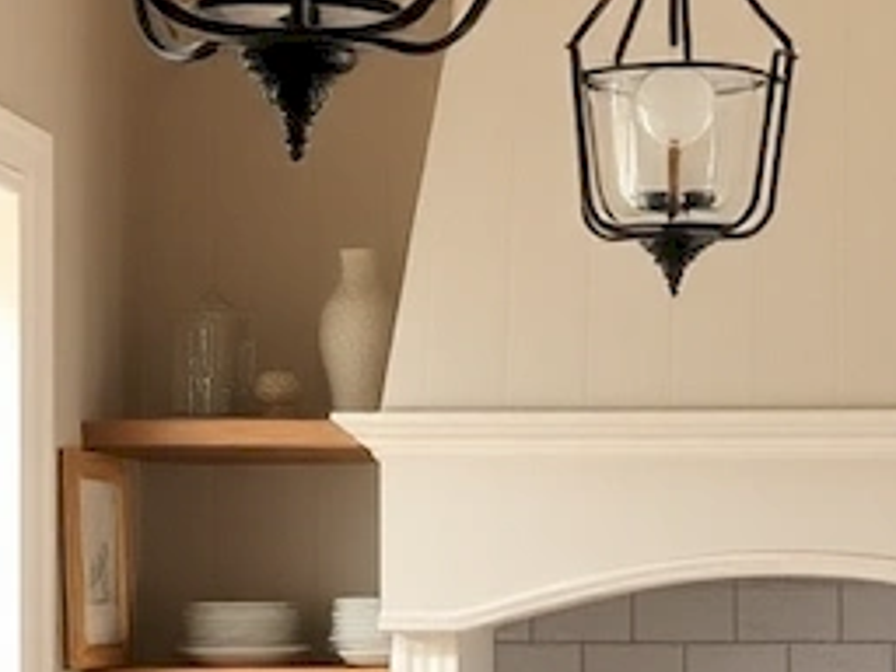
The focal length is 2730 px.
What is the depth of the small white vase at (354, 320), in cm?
444.1
